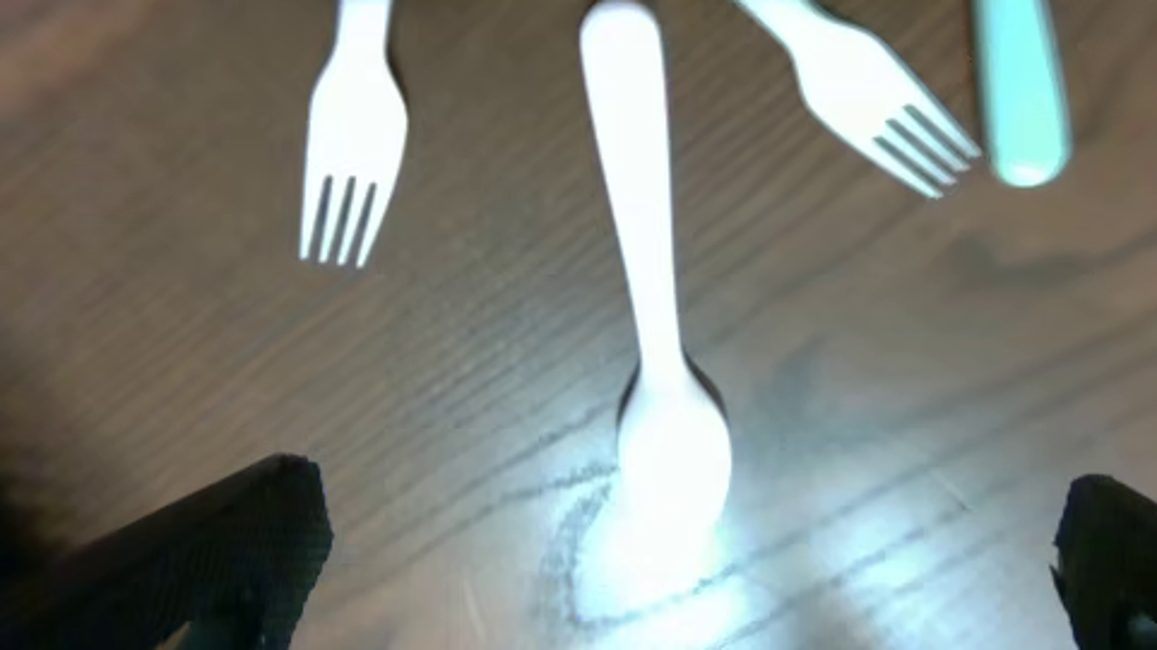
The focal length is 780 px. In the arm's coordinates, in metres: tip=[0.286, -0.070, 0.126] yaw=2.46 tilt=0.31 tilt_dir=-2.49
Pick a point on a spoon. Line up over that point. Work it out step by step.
Spoon: pixel (674, 434)
Going straight down, the gripper lands at: (652, 300)
Error right in the picture ≈ 0.007 m
Error up in the picture ≈ -0.042 m
Picture right, in the arm's axes = (cos(yaw), sin(yaw)) = (cos(2.46), sin(2.46)) = (-0.777, 0.630)
Picture up, in the arm's axes = (-sin(yaw), cos(yaw)) = (-0.630, -0.777)
Move = error right * picture right + error up * picture up = 0.007 * (-0.777, 0.630) + (-0.042) * (-0.630, -0.777) = (0.021, 0.037) m
Goal = tip + move = (0.286, -0.070) + (0.021, 0.037) = (0.307, -0.033) m
Length of the move = sqrt(0.021^2 + 0.037^2) = 0.043 m
Lined up to begin with (within 0.02 m)? 0.043 >= 0.02, so no
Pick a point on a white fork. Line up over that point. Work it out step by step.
White fork: pixel (359, 121)
Going straight down, the gripper lands at: (652, 300)
Error right in the picture ≈ -0.082 m
Error up in the picture ≈ 0.052 m
Picture right, in the arm's axes = (cos(yaw), sin(yaw)) = (cos(2.46), sin(2.46)) = (-0.777, 0.630)
Picture up, in the arm's axes = (-sin(yaw), cos(yaw)) = (-0.630, -0.777)
Move = error right * picture right + error up * picture up = -0.082 * (-0.777, 0.630) + 0.052 * (-0.630, -0.777) = (0.031, -0.092) m
Goal = tip + move = (0.286, -0.070) + (0.031, -0.092) = (0.317, -0.162) m
Length of the move = sqrt(0.031^2 + (-0.092)^2) = 0.097 m
Lined up to begin with (within 0.02 m)? 0.097 >= 0.02, so no
